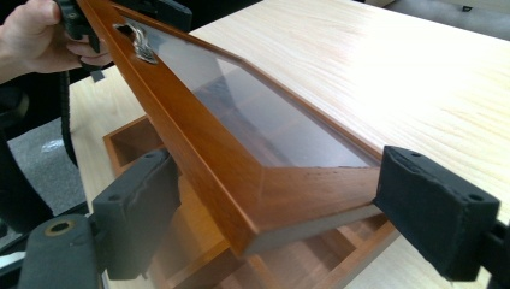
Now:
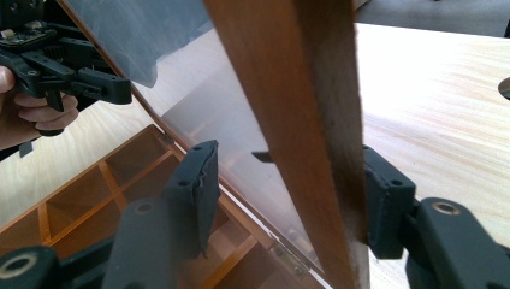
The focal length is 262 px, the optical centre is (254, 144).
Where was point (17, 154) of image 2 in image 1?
[89, 79]
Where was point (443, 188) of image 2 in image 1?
[476, 149]
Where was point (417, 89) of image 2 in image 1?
[462, 79]
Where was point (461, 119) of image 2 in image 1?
[495, 106]
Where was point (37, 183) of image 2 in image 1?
[118, 105]
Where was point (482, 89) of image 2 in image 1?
out of view
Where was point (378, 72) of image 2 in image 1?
[429, 61]
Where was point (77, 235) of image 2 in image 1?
hidden
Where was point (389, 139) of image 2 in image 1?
[436, 111]
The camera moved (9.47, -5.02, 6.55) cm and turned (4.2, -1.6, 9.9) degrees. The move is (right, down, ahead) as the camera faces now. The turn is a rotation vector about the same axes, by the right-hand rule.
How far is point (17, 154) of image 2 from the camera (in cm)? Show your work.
In image 1: (89, 79)
Lens distortion: small
Without the rotation = (89, 79) rotated by (-4.2, 1.6, -9.9) degrees = (94, 128)
Parallax in x = 94 - 17 = 77 px
Pixels from centre = 94 - 254 = -160 px
Depth = (focal length * move right - pixels from centre * move ahead) / parallax = (262 * 9.47 - (-160) * 6.55) / 77 = (2481.14 - (-1048)) / 77 = 3529.14 / 77 = 45.8 cm
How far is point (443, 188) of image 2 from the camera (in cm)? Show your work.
In image 1: (476, 149)
Lens distortion: small
Without the rotation = (476, 149) rotated by (-4.2, 1.6, -9.9) degrees = (488, 129)
Parallax in y = 129 - 188 = -59 px
Pixels from centre = 129 - 144 = -15 px
Depth = (focal length * move down - pixels from centre * move ahead) / parallax = (262 * (-5.02) - (-15) * 6.55) / (-59) = (-1315.24 - (-98.25)) / (-59) = -1216.99 / (-59) = 20.6 cm
